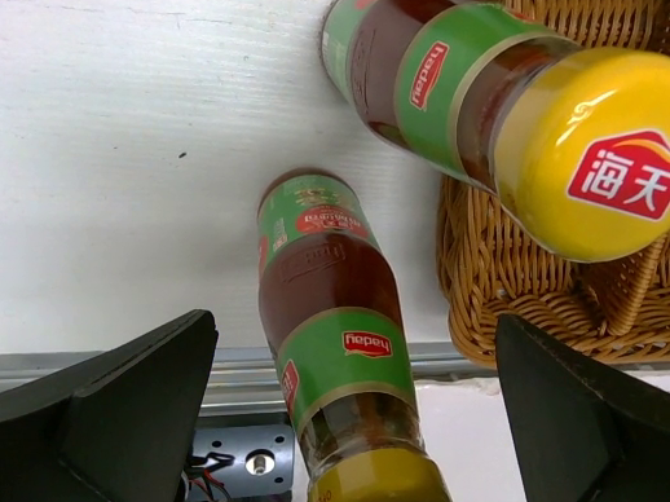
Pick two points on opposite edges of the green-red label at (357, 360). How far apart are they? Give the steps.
Real span ≈ 3.8 cm
Endpoints: (280, 380), (407, 349)
Span in pixels = sqrt((407 - 280)^2 + (380 - 349)^2) = 131 px
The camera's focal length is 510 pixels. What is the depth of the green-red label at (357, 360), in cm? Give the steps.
Depth = focal length * real span / span in pixels = 510 * 3.8 / 131 = 14.8 cm
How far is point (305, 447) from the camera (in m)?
0.13
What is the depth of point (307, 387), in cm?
13.6
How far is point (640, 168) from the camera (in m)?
0.07
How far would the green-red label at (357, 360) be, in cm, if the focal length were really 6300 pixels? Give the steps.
Depth = focal length * real span / span in pixels = 6300 * 3.8 / 131 = 182.7 cm
